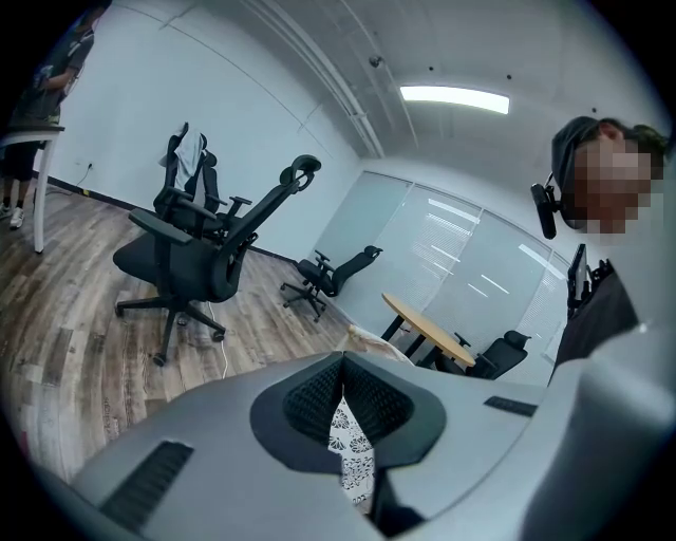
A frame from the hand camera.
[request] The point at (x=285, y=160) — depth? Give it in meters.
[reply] 2.01
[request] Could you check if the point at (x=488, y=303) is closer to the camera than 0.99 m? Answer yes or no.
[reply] no
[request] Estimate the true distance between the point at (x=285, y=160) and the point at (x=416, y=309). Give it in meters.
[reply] 2.79
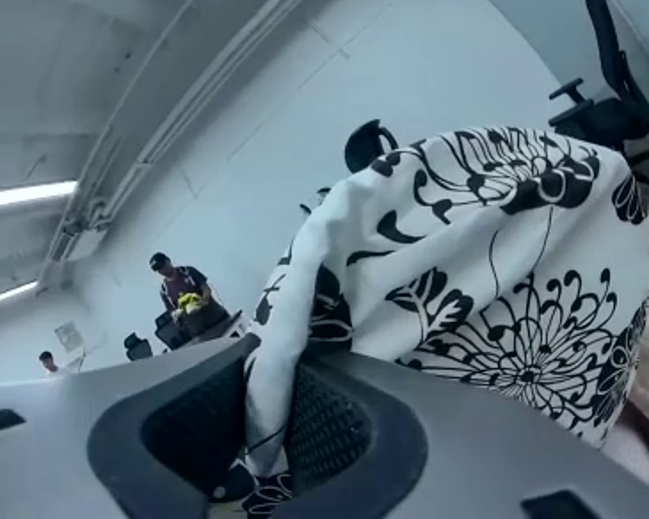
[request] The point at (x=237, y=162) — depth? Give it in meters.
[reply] 2.91
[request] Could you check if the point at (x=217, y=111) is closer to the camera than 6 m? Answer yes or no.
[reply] yes
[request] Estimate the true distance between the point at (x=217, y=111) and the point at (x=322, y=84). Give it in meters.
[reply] 1.32
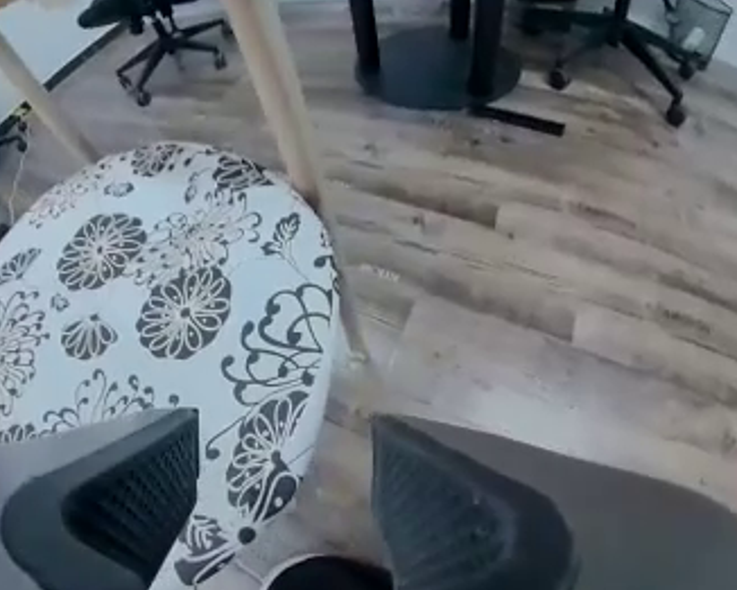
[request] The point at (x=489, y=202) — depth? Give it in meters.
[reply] 0.80
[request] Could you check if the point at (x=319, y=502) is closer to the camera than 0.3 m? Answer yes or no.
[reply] no
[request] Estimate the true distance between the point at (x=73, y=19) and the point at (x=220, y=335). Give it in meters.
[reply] 2.94
